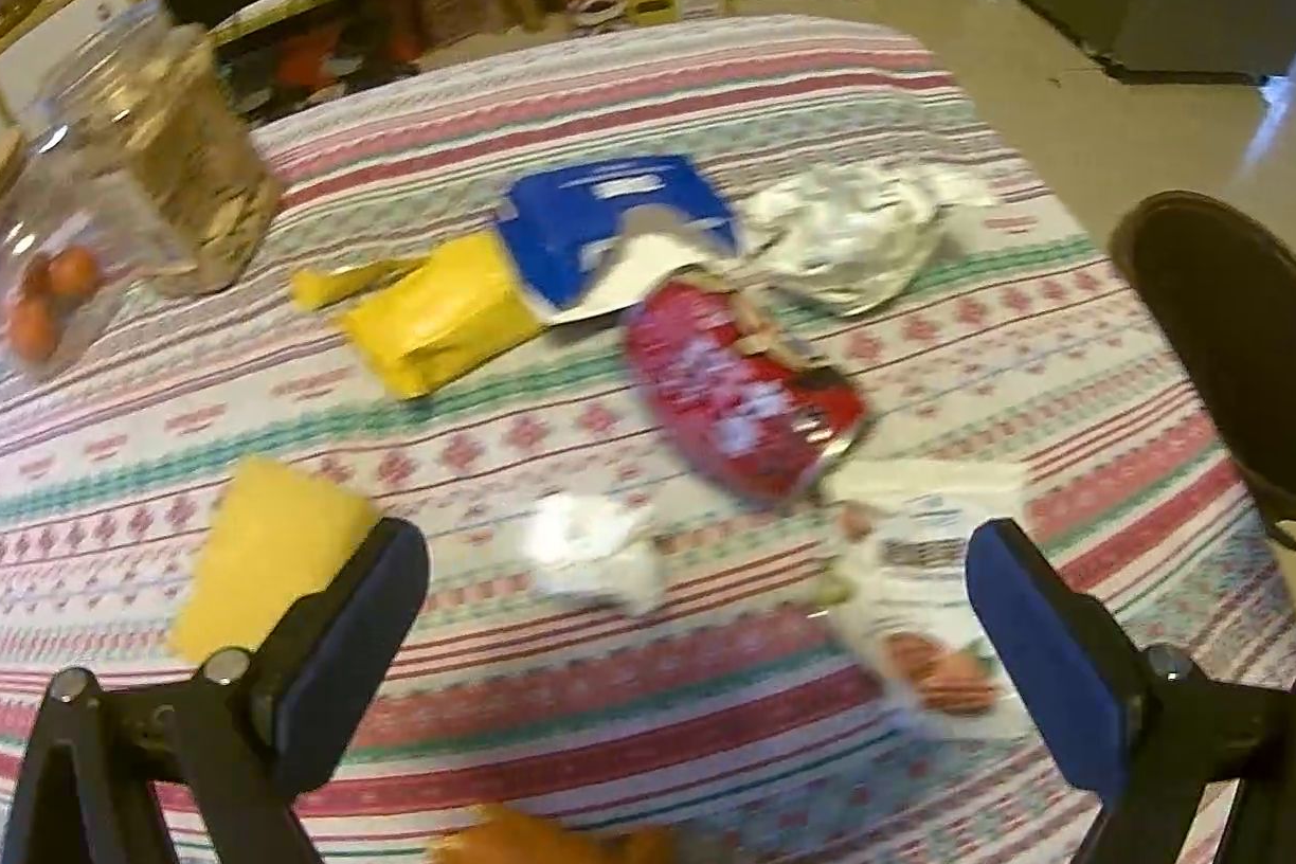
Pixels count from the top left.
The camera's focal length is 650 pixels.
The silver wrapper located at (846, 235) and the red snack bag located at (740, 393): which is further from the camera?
The silver wrapper.
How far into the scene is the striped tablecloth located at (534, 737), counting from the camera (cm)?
17.7 cm.
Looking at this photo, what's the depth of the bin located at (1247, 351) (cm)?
40.6 cm.
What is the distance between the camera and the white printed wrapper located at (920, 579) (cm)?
19.5 cm.
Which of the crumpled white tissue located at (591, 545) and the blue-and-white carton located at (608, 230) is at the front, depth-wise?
The crumpled white tissue.
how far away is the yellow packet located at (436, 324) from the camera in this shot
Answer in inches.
9.7 in.
